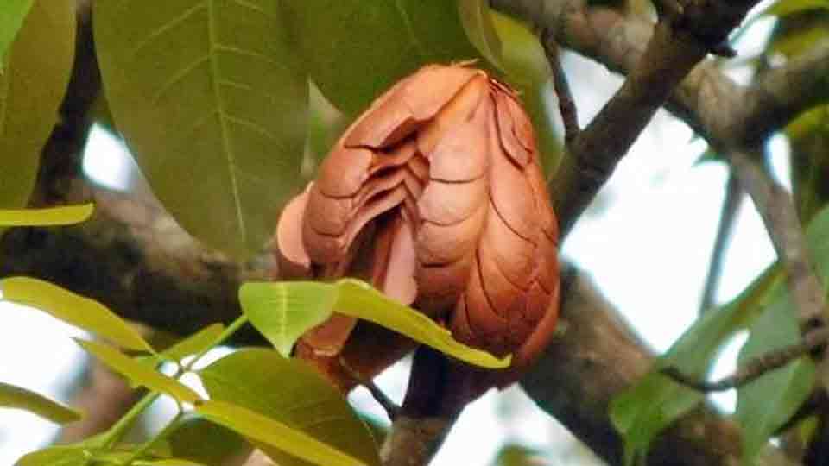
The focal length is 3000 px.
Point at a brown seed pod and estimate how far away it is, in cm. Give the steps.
Location: (437, 213)
Endpoints: (362, 115), (538, 353)
Apparent size = sqrt((538 - 362)^2 + (353 - 115)^2) = 296 px
Actual size: about 10.5 cm
Depth = focal length * actual size / apparent size = 3000 * 10.5 / 296 = 106.4 cm
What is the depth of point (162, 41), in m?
1.329
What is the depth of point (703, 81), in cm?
149.2
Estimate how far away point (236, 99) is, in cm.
134.1
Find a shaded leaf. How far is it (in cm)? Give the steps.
Location: (407, 322)
Endpoints: (336, 286), (505, 367)
Apparent size = sqrt((505 - 336)^2 + (367 - 286)^2) = 187 px
Actual size: about 6.2 cm
Depth = focal length * actual size / apparent size = 3000 * 6.2 / 187 = 99.5 cm
